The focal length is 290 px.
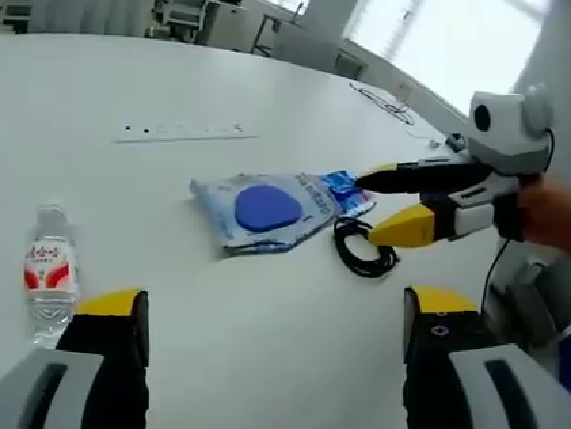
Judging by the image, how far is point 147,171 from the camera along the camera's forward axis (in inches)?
14.53

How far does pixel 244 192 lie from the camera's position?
1.346ft

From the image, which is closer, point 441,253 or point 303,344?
point 303,344

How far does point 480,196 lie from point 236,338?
9.93 inches

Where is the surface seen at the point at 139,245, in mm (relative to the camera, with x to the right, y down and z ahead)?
(-162, 39, 289)

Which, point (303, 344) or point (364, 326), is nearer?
point (303, 344)

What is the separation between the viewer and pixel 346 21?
2353 millimetres

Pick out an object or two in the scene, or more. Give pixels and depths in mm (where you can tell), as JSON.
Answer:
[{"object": "blue disc", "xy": [266, 211], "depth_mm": 404}, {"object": "small blue printed packet", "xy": [346, 190], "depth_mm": 511}, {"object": "coiled black cable", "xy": [365, 250]}, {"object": "clear water bottle", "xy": [49, 276]}, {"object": "white power strip", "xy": [181, 131], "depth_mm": 472}]

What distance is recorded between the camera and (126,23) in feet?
2.476

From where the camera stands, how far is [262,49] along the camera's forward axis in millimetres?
2772

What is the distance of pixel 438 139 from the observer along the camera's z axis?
4.781ft

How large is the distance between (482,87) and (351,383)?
93.84 inches

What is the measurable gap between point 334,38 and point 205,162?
2760mm

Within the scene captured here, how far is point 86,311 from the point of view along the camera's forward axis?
7.5 cm

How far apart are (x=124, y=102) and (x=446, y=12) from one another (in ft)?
8.466

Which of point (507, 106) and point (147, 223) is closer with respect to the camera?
point (507, 106)

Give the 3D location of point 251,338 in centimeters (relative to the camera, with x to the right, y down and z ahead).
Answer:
(-3.3, 12.9, 27.5)

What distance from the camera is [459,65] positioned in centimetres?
180.1
